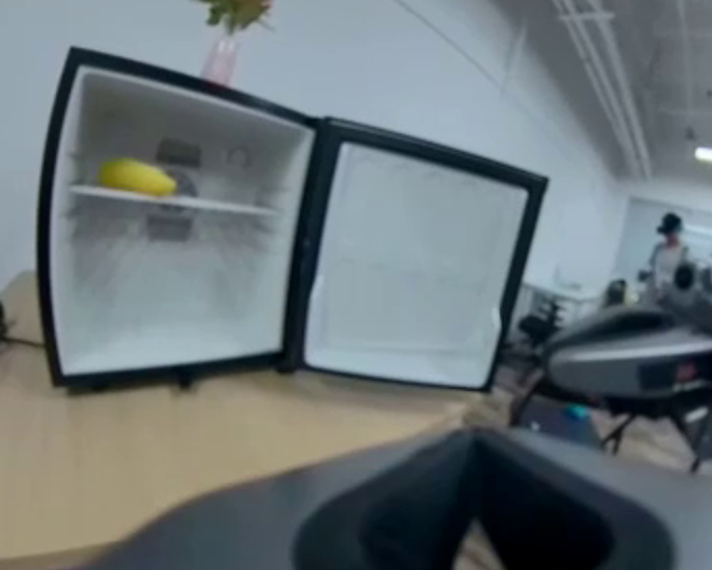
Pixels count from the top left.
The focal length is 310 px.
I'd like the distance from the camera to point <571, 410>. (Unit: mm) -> around 1140 millimetres
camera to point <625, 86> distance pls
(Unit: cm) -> around 179.9 centimetres
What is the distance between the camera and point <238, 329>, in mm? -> around 692 millimetres
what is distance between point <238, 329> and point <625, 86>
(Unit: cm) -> around 336.5 centimetres
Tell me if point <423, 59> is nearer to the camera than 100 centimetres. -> no
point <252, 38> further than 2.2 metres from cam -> no
